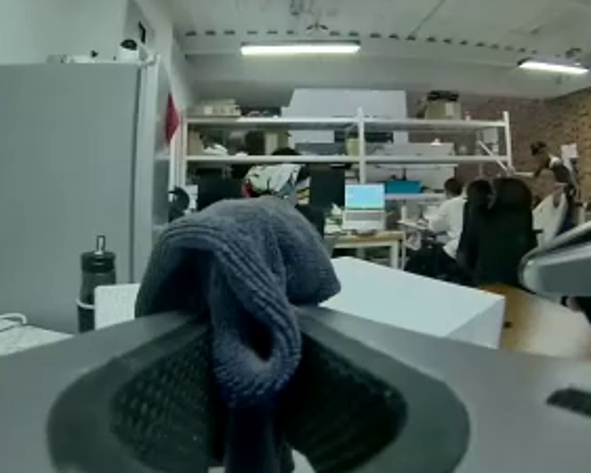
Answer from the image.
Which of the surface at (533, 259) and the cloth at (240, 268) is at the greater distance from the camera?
surface at (533, 259)
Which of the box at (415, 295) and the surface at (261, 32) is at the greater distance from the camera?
surface at (261, 32)
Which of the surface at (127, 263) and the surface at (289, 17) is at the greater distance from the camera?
surface at (289, 17)
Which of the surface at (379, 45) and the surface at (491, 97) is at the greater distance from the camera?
surface at (491, 97)
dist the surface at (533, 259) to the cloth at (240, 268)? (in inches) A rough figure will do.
9
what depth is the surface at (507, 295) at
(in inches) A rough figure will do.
46
